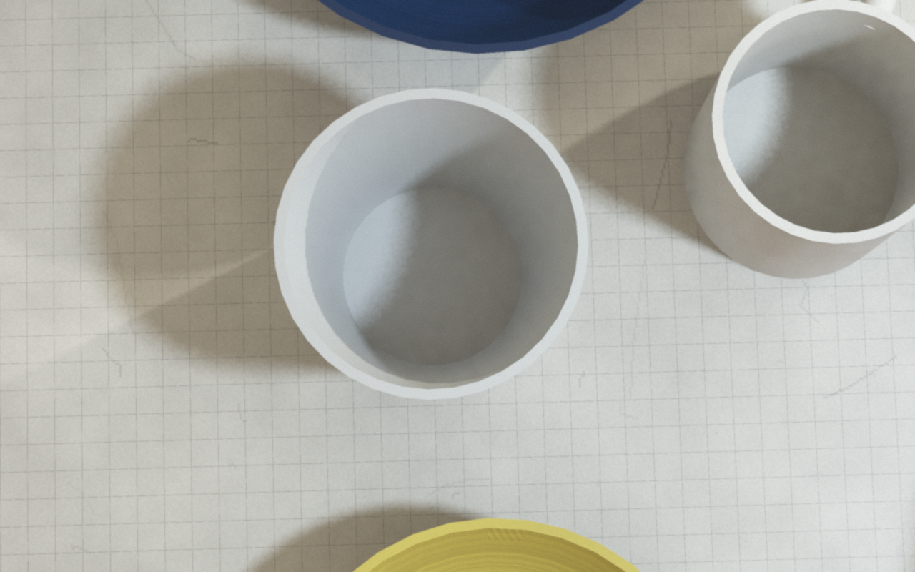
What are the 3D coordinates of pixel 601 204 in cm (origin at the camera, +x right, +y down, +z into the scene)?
(4.7, -2.7, 71.8)

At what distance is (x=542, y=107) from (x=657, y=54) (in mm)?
42

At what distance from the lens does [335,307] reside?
27.07 inches

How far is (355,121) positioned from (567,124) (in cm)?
10.2

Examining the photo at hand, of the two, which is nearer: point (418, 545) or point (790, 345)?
point (418, 545)

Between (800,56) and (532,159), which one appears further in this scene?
(800,56)

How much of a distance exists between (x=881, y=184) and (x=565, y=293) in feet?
0.439

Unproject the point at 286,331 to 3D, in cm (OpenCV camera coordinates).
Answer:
(-5.5, 1.5, 71.2)

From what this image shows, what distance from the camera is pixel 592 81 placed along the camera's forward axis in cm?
72.3

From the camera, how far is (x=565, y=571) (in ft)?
2.231

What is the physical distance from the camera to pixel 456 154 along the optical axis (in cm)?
68.3

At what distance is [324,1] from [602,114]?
10.4 cm

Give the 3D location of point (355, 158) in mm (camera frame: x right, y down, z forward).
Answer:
(-31, -39, 668)

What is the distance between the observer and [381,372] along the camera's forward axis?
653 millimetres

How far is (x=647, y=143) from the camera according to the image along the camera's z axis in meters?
0.721

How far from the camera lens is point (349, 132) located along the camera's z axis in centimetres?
64.8

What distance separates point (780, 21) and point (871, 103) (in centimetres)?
8.5

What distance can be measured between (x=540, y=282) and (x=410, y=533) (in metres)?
0.092

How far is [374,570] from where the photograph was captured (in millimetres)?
664

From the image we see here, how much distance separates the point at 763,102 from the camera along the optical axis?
719mm
